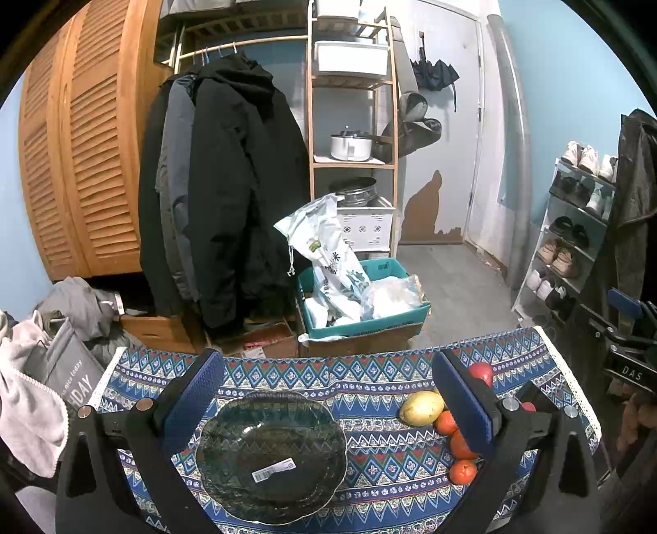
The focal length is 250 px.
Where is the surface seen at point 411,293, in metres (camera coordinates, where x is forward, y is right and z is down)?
(0.664, 0.232, 0.046)

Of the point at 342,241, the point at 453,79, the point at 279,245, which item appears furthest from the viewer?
the point at 453,79

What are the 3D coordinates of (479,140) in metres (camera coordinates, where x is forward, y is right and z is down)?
(1.418, 1.133, -1.013)

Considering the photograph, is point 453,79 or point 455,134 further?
point 455,134

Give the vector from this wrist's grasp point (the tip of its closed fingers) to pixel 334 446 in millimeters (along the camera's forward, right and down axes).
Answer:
(197, 13, 227)

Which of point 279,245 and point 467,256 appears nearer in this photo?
point 279,245

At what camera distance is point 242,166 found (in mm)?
556

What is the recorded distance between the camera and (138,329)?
31.74 inches

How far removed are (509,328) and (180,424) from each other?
1430mm

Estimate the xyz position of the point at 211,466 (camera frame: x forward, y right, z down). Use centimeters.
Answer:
(28.4, -18.3, 30.1)

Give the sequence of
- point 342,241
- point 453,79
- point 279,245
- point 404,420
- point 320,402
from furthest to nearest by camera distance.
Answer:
point 453,79 → point 342,241 → point 279,245 → point 320,402 → point 404,420

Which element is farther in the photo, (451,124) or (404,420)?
(451,124)

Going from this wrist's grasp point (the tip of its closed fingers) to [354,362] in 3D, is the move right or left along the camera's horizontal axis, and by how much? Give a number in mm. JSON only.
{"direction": "right", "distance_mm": 55}

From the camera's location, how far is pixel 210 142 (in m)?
0.49

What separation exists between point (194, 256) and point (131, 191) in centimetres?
31.8

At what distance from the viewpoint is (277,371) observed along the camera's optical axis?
18.80 inches

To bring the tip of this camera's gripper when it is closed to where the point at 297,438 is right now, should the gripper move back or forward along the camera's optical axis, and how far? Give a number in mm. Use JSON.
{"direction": "forward", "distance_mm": 235}

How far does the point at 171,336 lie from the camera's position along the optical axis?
2.723 feet

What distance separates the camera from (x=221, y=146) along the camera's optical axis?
505 millimetres

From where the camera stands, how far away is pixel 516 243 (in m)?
1.24

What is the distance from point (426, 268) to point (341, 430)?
140.3cm

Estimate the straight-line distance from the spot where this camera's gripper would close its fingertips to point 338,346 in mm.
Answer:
546

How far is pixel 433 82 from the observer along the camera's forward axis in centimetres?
108.4

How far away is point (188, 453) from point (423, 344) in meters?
0.96

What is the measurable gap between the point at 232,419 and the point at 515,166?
1.89 m

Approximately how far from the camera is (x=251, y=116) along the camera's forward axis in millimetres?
552

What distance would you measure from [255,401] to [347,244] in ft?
1.77
